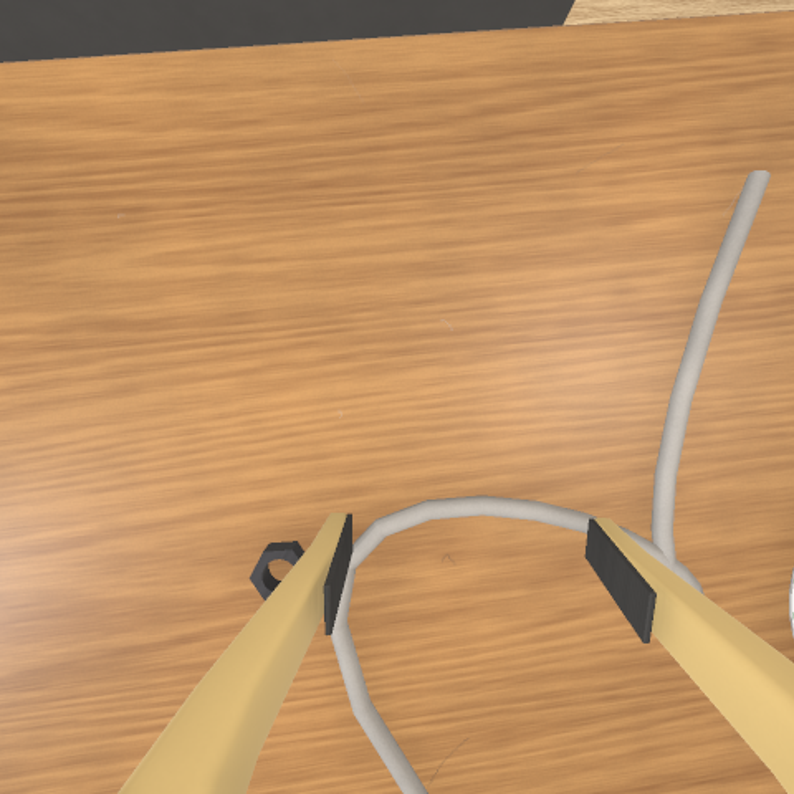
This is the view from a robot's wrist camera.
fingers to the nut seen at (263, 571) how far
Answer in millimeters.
That's about 67mm.
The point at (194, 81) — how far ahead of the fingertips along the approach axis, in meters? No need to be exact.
0.03m from the fingertips.
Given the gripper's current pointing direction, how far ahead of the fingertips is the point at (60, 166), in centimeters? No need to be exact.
Still 2cm.
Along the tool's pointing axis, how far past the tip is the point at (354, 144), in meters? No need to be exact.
The point at (354, 144): 0.03m.
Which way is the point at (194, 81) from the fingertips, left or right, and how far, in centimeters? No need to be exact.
9cm to the left or so.
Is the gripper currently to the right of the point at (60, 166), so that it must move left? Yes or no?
yes
